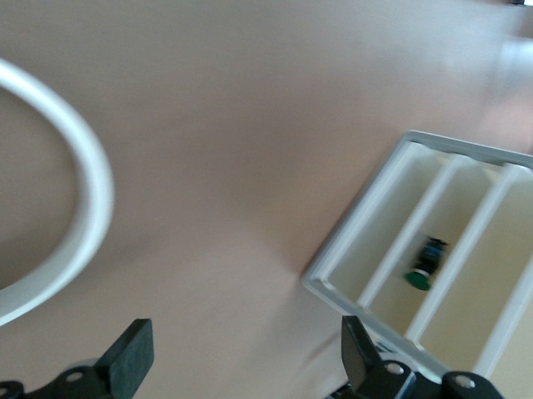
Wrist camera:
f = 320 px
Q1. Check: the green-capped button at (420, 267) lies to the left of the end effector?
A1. No.

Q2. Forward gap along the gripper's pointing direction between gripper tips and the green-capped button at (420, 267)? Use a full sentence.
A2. Projected onto the approach axis, the distance from the fingertips to the green-capped button at (420, 267) comes to 30.9 cm.

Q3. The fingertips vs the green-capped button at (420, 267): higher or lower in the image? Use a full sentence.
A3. In the image, the fingertips appear lower than the green-capped button at (420, 267).

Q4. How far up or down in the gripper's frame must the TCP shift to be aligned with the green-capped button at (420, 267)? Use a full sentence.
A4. The gripper's vertical error to the green-capped button at (420, 267), expressed in its own frame, is 6.1 cm down.

